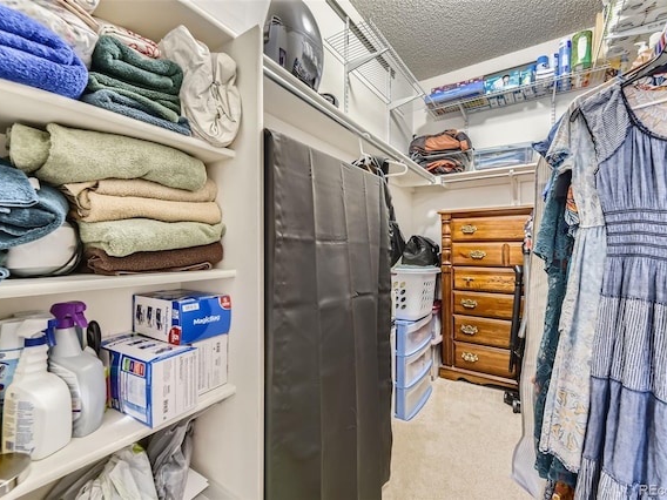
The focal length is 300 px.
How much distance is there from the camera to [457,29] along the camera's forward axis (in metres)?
2.19

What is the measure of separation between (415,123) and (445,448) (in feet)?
9.12

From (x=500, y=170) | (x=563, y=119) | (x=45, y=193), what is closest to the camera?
(x=45, y=193)

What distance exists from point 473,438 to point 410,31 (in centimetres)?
278

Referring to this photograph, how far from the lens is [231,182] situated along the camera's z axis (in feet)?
2.91

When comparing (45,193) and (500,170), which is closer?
(45,193)

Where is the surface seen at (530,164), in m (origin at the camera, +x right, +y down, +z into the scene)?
(1.50, -0.65, 2.24)

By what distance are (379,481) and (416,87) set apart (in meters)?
2.58

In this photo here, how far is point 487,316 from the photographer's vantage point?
2359mm

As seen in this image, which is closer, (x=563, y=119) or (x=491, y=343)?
(x=563, y=119)

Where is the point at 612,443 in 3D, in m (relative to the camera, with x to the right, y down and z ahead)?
(0.55, 0.38, 0.58)

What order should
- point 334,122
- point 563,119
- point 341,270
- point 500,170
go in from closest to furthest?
point 563,119 → point 341,270 → point 334,122 → point 500,170

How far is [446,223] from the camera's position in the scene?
2530 millimetres

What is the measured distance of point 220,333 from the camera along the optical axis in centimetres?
86

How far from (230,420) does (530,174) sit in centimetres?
264

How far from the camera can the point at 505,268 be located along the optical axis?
2.29m

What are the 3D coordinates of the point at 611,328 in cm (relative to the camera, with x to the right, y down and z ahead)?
(58, 16, 61)

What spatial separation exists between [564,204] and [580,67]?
6.43 feet

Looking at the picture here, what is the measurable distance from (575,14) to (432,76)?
1.08 metres

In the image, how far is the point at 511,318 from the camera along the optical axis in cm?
225

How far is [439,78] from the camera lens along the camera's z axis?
283 cm

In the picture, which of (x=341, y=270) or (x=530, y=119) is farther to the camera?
(x=530, y=119)

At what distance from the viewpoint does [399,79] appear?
256 cm
